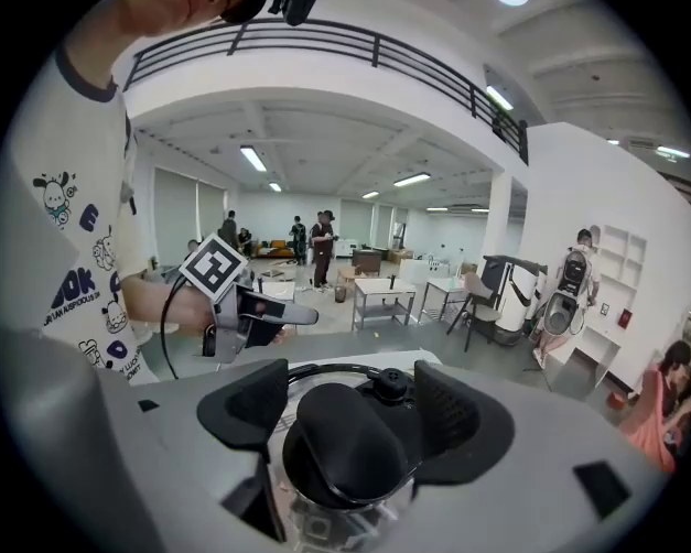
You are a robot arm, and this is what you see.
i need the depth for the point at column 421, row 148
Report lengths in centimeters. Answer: 226.7 centimeters
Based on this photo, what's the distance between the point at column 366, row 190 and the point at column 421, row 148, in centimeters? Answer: 323.3 centimeters
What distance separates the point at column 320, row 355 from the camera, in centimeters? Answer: 148.8 centimeters
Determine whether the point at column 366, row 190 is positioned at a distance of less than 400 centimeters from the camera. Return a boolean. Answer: False
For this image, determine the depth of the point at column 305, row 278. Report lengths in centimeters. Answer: 425.7 centimeters
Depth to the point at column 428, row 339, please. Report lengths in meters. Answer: 1.747 meters
